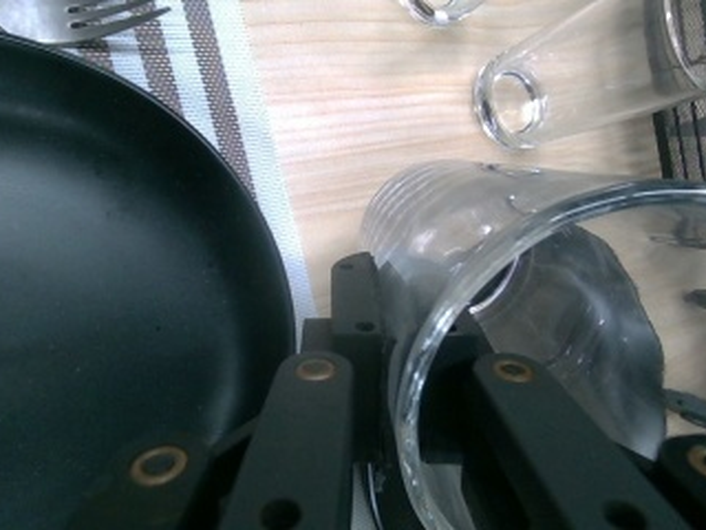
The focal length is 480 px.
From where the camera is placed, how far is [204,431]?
7.38 inches

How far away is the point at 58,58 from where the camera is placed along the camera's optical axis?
0.512 ft

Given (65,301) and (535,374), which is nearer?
(535,374)

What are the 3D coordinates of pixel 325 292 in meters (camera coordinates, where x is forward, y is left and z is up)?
(0.231, 0.014, -0.013)

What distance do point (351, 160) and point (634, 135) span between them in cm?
24.6

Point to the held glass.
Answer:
[576, 332]

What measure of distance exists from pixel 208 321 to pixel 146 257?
35mm

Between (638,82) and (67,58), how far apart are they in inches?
8.79

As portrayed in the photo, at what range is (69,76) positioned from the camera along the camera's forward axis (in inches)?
6.29

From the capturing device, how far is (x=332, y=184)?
23.5 centimetres

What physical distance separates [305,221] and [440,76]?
121 millimetres

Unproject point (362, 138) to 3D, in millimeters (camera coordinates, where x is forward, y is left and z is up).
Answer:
(245, -5, 65)

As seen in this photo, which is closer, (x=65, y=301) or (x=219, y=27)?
(x=65, y=301)

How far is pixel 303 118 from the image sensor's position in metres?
0.229

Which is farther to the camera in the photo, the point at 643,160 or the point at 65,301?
the point at 643,160

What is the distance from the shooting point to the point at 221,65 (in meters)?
0.210

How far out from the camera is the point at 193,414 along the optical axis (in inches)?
7.38

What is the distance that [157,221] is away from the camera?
0.184m
